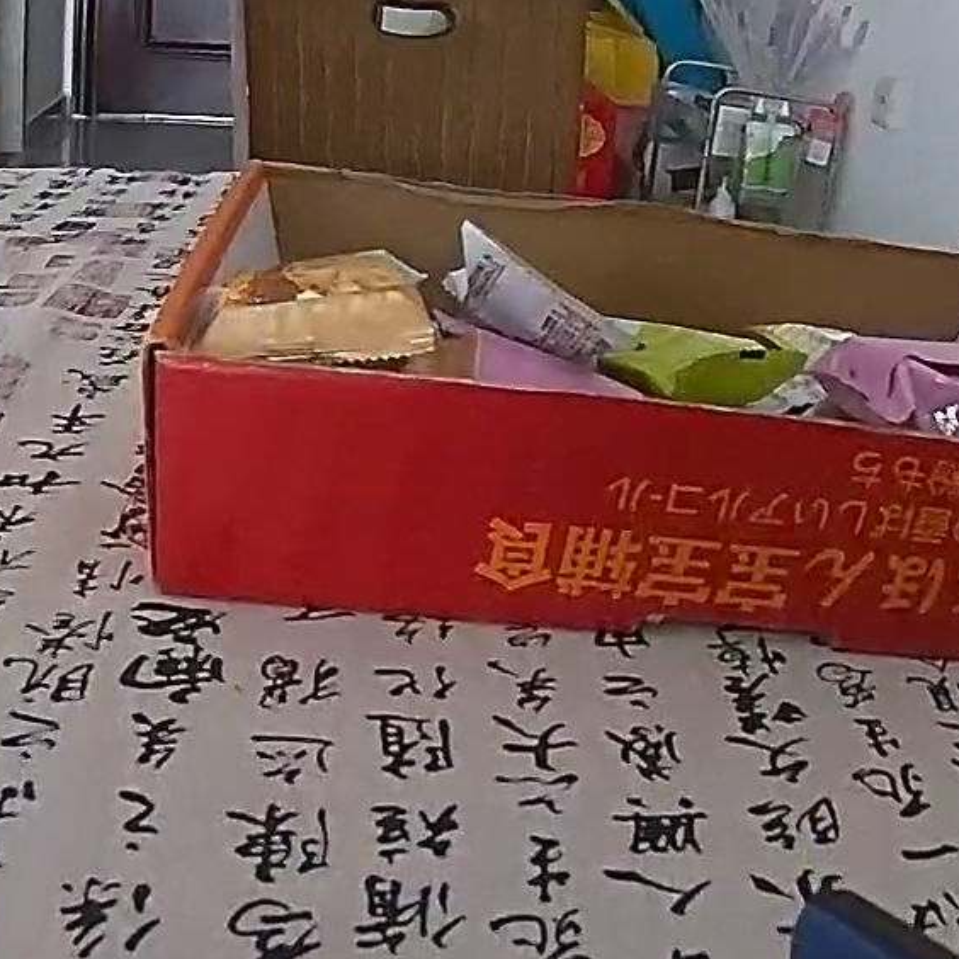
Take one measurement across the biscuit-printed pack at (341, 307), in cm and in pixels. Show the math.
True size ≈ 5.6 cm
Opposite edges: (211, 307), (427, 307)
Size in pixels = 427 - 211 = 216 px
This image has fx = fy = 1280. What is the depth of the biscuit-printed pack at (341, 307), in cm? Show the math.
Distance = focal length · true size / size in pixels = 1280 · 5.6 / 216 = 33.2 cm
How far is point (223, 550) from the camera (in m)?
0.325
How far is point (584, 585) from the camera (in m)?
0.328
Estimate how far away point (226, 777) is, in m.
0.274
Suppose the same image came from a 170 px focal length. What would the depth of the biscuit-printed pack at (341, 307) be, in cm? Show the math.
Distance = focal length · true size / size in pixels = 170 · 5.6 / 216 = 4.4 cm
